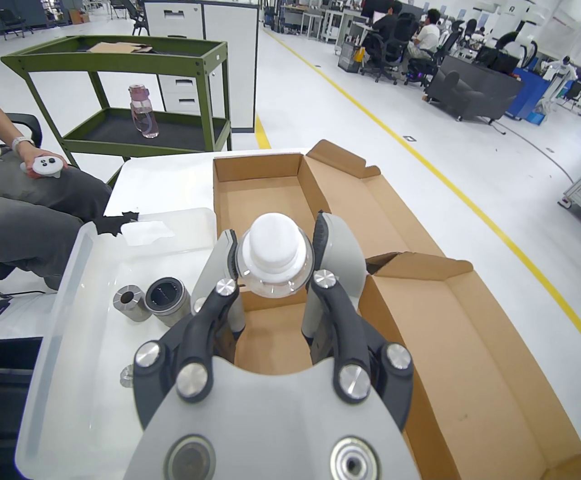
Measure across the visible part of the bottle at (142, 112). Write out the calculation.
Physical size ≈ 22.0 cm
Opposite edges: (135, 84), (149, 137)
Apparent size = sqrt((149 - 135)^2 + (137 - 84)^2) = 55 px
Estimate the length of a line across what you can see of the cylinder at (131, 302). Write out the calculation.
Physical size ≈ 5.9 cm
Opposite edges: (119, 289), (147, 318)
Apparent size = sqrt((147 - 119)^2 + (318 - 289)^2) = 40 px
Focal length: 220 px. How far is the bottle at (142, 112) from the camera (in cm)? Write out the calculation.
Depth = focal length * physical size / apparent size = 220 * 22.0 / 55 = 88.0 cm
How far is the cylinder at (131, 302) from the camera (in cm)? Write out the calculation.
Depth = focal length * physical size / apparent size = 220 * 5.9 / 40 = 32.5 cm
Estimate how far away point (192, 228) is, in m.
0.371
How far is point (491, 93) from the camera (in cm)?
262.6
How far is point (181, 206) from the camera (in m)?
0.486
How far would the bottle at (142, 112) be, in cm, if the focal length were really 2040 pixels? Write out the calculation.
Depth = focal length * physical size / apparent size = 2040 * 22.0 / 55 = 816.0 cm
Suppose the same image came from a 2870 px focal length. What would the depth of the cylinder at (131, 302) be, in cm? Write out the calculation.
Depth = focal length * physical size / apparent size = 2870 * 5.9 / 40 = 423.3 cm
